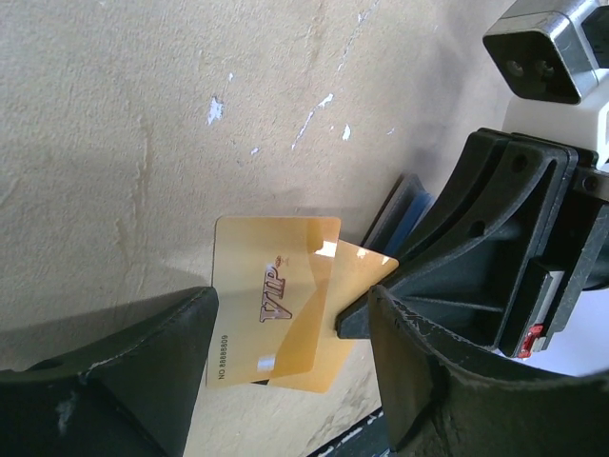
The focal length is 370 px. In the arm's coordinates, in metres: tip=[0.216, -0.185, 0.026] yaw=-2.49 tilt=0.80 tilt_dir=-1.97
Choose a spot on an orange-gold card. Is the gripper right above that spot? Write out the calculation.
Orange-gold card: at (273, 262)
Going straight down, the gripper lands at: (260, 274)
Error right in the picture ~ 0.007 m
Error up in the picture ~ 0.004 m
Picture right, in the arm's axes = (cos(yaw), sin(yaw)) = (cos(-2.49), sin(-2.49)) = (-0.795, -0.606)
Picture up, in the arm's axes = (-sin(yaw), cos(yaw)) = (0.606, -0.795)
Move = error right * picture right + error up * picture up = 0.007 * (-0.795, -0.606) + 0.004 * (0.606, -0.795) = (-0.003, -0.007) m
New position = tip + move = (0.216, -0.185) + (-0.003, -0.007) = (0.213, -0.192) m
Length of the move = sqrt((-0.003)**2 + (-0.007)**2) = 0.008 m
Lined up (within 0.02 m)? 0.008 < 0.02, so yes
